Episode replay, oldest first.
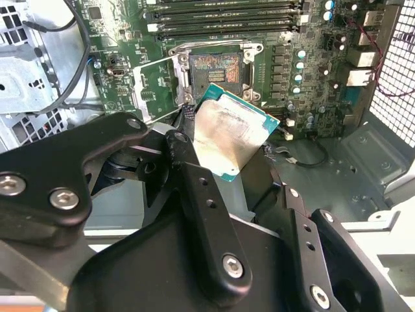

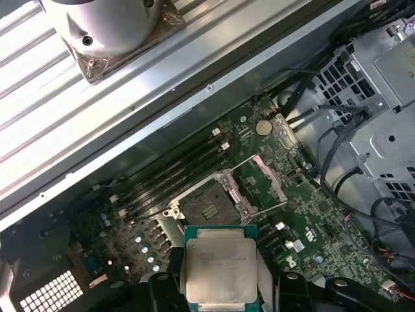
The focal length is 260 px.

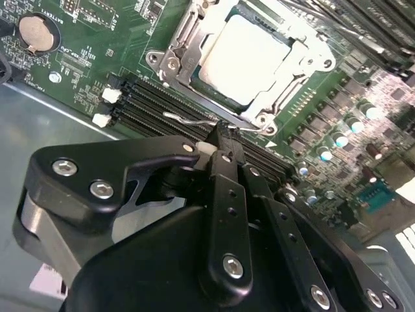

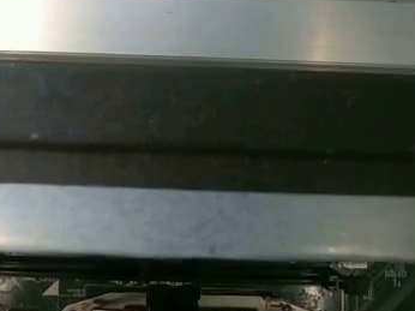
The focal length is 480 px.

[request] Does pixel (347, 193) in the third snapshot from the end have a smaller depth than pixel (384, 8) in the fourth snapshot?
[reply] nope
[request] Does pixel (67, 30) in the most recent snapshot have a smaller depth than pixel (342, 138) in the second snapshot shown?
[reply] yep
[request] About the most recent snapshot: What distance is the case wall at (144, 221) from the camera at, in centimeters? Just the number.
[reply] 4.6
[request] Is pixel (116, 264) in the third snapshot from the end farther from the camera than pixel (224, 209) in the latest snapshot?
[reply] yep
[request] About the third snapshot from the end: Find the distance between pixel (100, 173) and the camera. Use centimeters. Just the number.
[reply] 25.0
